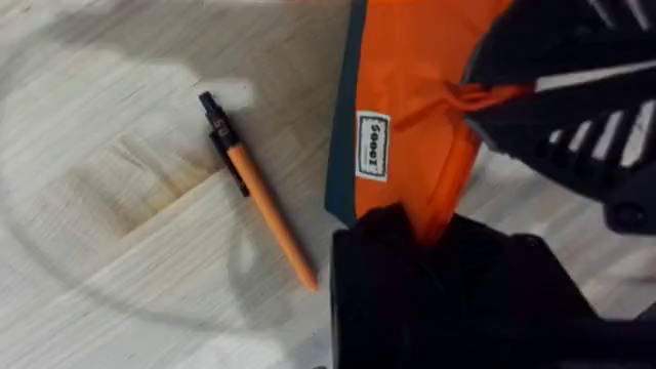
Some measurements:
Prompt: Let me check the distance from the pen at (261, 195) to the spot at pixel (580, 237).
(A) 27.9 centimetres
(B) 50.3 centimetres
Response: (A)

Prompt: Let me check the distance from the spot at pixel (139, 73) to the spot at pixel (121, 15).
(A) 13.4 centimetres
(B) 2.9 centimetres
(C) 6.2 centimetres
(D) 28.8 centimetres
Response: (B)

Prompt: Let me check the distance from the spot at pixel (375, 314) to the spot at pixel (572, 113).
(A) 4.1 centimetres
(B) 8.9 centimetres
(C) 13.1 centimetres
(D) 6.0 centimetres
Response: (B)

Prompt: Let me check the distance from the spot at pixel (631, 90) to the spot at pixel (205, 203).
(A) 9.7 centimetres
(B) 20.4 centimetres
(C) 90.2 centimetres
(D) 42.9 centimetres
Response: (B)

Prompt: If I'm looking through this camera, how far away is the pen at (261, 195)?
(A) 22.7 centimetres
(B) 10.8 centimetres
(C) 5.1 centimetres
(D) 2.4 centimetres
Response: (A)

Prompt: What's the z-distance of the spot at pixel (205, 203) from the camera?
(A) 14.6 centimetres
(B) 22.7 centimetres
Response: (B)

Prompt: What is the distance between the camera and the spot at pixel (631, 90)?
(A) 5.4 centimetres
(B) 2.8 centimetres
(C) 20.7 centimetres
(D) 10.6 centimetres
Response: (D)

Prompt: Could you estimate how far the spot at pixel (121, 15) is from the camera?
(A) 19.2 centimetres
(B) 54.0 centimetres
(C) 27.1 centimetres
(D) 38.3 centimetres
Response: (A)

